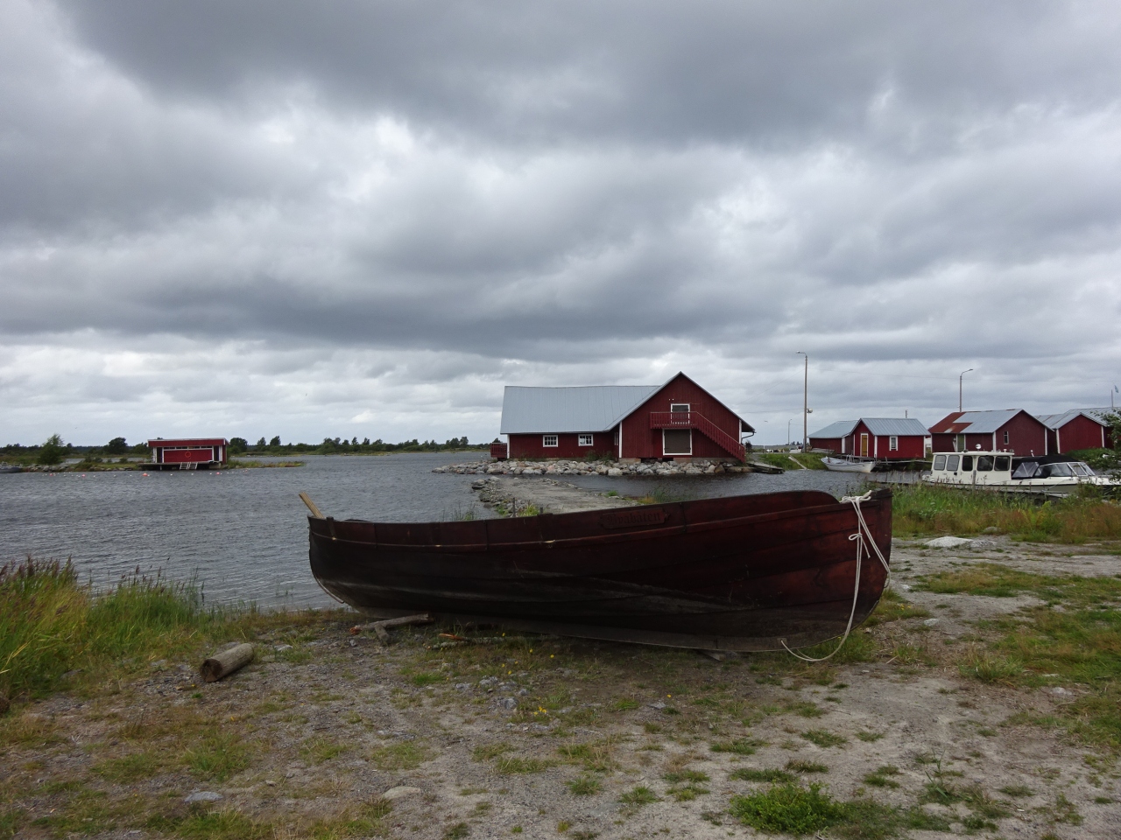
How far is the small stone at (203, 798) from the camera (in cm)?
451.6
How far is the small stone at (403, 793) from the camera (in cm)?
448.0
